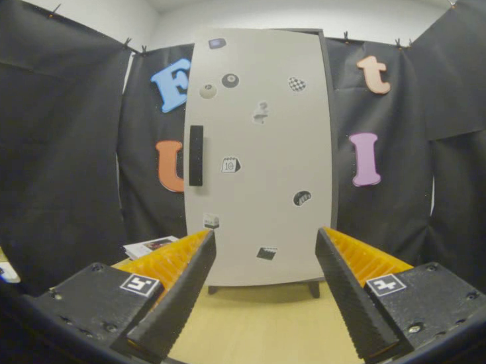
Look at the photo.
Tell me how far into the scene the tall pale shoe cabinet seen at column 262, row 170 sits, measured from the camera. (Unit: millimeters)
487
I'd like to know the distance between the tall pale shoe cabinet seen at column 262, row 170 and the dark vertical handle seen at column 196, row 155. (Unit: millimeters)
151
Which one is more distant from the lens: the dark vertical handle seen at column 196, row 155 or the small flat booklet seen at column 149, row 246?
small flat booklet
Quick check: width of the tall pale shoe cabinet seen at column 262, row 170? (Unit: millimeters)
345
